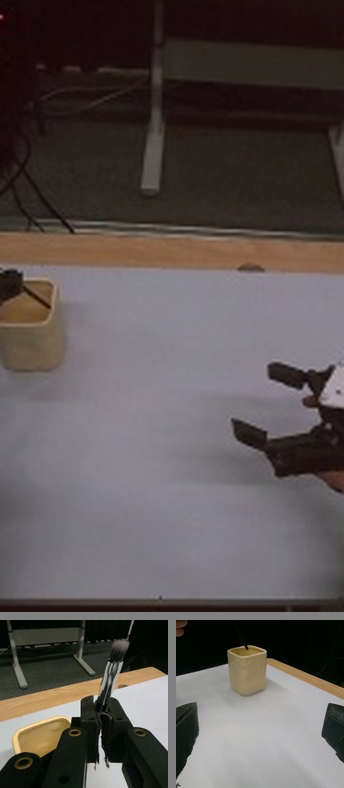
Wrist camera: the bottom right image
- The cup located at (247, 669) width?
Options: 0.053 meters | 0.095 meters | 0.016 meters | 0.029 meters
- 0.095 meters
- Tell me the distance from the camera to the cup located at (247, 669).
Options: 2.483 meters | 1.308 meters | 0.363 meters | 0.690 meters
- 0.363 meters
